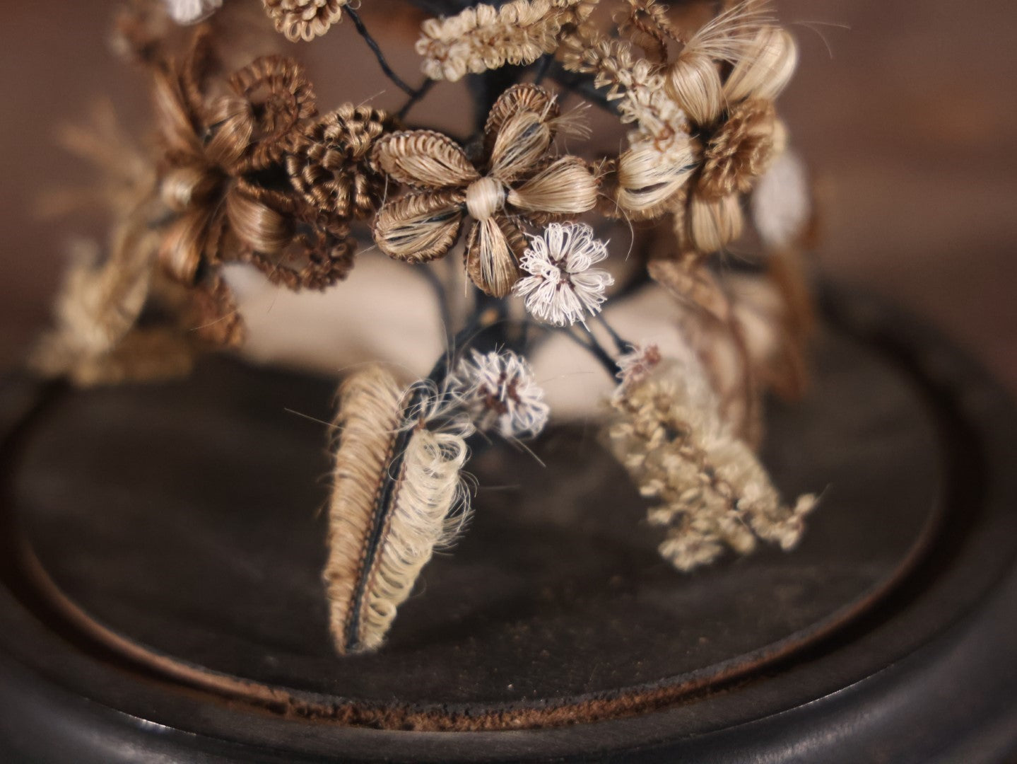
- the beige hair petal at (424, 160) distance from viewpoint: 0.232 m
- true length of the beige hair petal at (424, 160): 0.017 m
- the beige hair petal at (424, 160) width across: 0.009 m
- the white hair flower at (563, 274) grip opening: 0.015 m
